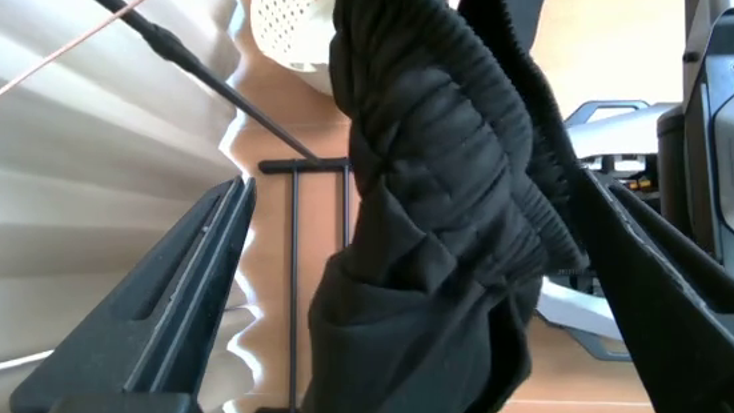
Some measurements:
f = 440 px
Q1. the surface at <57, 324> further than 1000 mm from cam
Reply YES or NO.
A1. NO

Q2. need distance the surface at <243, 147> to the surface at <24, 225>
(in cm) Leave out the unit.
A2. 78.4

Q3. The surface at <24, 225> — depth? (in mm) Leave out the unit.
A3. 689

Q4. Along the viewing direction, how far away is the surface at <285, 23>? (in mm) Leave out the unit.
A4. 1324

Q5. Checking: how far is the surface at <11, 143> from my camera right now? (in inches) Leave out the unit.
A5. 27.6

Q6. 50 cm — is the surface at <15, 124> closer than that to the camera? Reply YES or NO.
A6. NO

